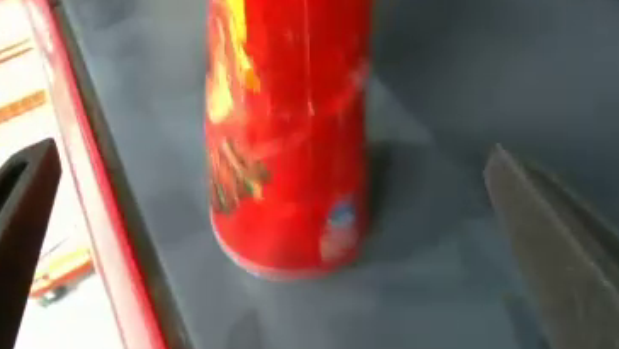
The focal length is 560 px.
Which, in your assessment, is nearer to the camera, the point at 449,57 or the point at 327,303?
the point at 327,303

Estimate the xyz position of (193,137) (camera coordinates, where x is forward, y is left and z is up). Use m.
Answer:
(0.276, 0.059, 0.019)

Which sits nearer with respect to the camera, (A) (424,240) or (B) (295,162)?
(B) (295,162)

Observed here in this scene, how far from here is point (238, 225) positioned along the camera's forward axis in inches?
8.41

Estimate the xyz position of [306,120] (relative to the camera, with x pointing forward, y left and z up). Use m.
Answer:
(0.180, 0.001, 0.017)

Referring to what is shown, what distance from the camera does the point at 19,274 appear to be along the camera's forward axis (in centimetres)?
9.4

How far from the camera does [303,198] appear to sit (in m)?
0.20

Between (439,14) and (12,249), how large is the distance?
0.31 meters

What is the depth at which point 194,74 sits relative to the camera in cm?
30.7

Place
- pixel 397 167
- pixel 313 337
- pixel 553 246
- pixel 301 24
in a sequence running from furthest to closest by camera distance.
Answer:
pixel 397 167 > pixel 313 337 > pixel 301 24 > pixel 553 246

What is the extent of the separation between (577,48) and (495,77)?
54 millimetres

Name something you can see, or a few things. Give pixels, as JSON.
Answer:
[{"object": "short chip can", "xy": [289, 74]}]

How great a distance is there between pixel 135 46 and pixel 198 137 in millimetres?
88

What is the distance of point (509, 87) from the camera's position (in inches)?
12.01

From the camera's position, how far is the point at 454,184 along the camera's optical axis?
0.859ft

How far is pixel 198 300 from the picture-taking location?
21.9cm

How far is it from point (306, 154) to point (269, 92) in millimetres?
27

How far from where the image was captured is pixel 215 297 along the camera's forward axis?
0.22 metres
